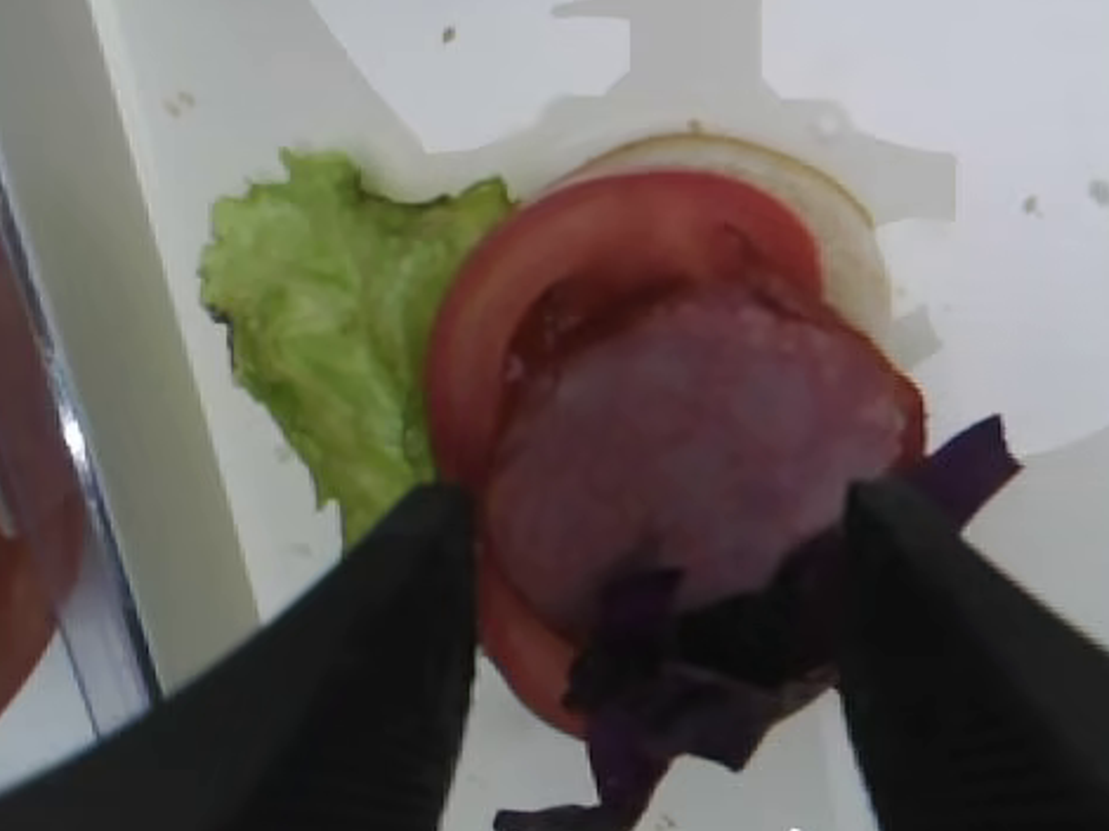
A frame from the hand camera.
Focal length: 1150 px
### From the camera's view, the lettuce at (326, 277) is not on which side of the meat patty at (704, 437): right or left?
Right.

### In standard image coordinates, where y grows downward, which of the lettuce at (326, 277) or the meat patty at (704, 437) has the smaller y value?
The lettuce.

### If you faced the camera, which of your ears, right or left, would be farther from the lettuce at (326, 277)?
Left.

